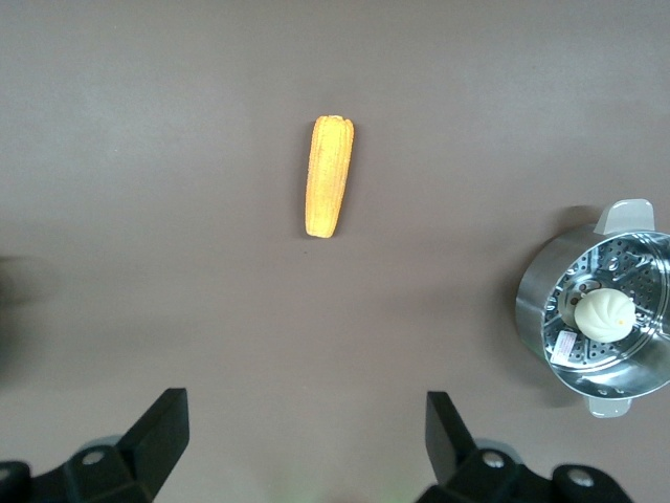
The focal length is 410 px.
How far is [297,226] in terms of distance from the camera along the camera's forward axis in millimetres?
566

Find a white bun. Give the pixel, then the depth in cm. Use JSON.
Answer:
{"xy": [606, 312], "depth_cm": 56.5}

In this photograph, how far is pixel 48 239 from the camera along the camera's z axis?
0.553 meters

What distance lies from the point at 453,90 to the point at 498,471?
0.525m

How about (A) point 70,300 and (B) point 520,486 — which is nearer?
(B) point 520,486

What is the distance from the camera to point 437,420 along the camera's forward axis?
0.129 meters

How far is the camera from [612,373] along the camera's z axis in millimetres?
606

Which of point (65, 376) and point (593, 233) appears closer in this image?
point (593, 233)

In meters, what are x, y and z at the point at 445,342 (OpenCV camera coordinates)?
(0.164, 0.135, 0.615)

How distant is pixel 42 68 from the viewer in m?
0.506

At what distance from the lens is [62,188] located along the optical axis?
53.9cm

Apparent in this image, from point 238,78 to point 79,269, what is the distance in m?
0.345

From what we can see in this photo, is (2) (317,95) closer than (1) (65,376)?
Yes

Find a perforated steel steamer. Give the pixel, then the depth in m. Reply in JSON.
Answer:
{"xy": [539, 304], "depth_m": 0.534}

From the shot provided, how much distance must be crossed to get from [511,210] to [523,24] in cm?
24.2

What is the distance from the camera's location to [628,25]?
1.731 ft

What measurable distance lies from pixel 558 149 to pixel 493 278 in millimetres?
200

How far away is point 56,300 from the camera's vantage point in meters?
0.573

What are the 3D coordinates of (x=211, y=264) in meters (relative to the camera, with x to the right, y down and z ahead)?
(-0.178, 0.016, 0.572)
